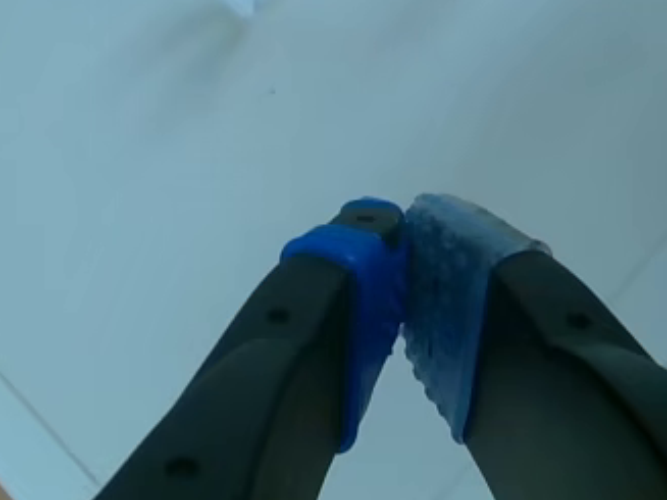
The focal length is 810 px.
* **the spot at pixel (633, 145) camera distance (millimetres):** 224
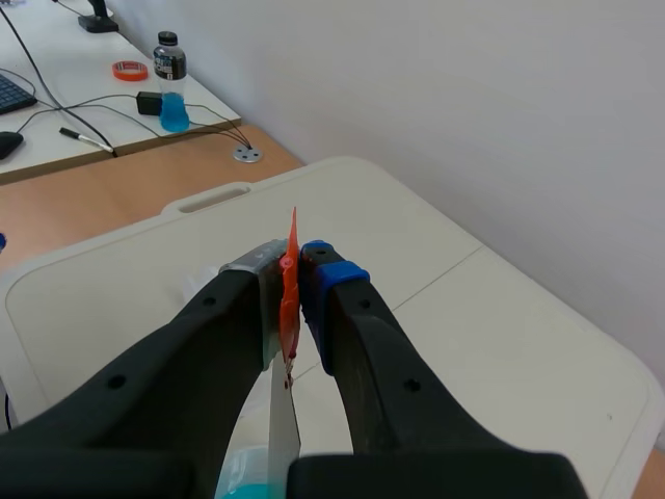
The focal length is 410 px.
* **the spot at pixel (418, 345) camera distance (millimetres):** 448
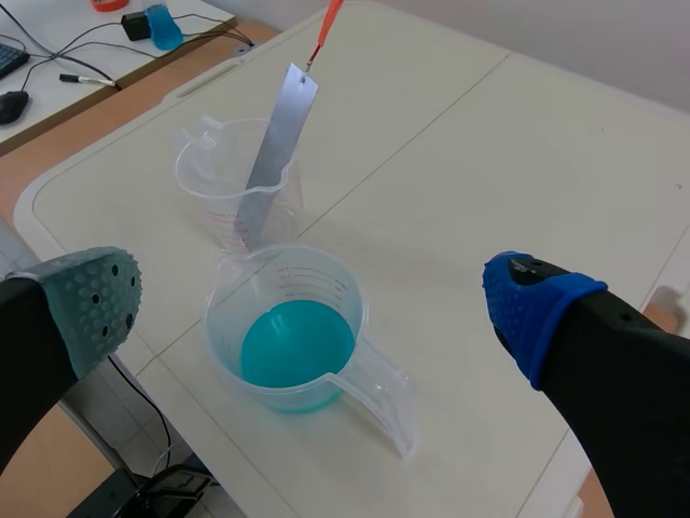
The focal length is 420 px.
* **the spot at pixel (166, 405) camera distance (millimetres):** 303
